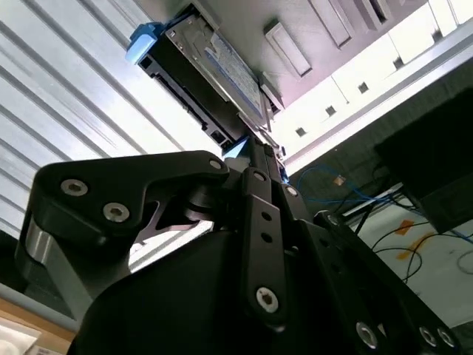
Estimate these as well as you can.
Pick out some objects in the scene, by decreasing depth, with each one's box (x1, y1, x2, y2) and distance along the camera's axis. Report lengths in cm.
orange tape: [396, 232, 435, 260], 147.8 cm
blue cable: [296, 165, 389, 204], 136.7 cm
orange tape: [395, 220, 414, 236], 135.5 cm
black box: [376, 88, 473, 233], 101.2 cm

